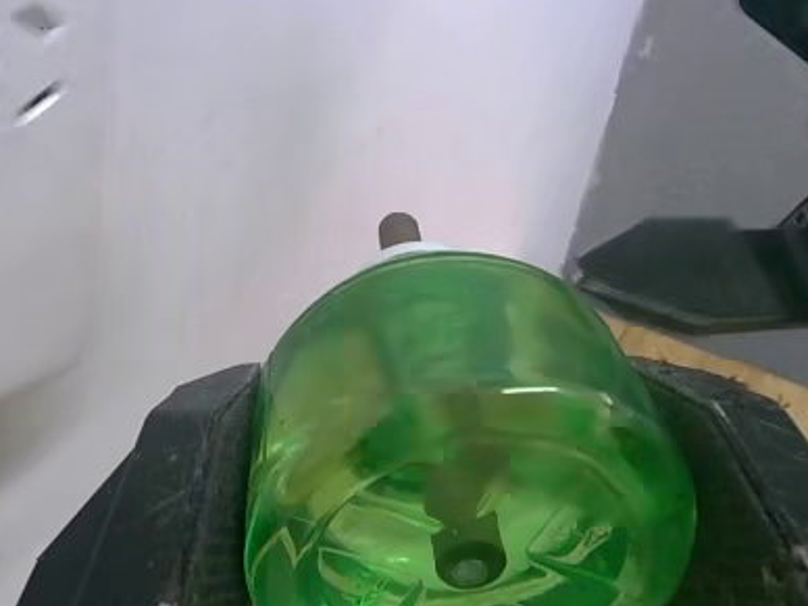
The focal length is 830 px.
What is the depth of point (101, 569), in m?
0.07
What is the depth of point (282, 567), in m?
0.08
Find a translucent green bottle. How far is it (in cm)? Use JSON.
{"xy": [471, 505], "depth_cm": 7.7}
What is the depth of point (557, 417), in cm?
7.2
